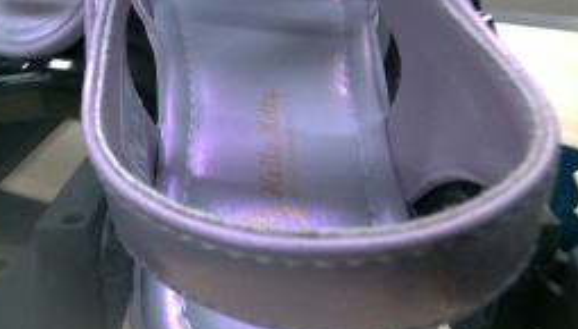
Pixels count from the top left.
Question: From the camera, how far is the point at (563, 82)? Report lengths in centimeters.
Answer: About 39.8 centimeters.

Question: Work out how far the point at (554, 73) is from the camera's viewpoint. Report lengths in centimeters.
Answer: About 40.7 centimeters.

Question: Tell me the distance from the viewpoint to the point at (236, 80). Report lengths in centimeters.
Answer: Approximately 12.0 centimeters.

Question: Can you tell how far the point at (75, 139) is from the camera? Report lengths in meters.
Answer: Roughly 0.313 meters.

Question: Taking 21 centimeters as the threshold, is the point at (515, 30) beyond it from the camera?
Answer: Yes.

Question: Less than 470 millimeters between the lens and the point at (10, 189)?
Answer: Yes.

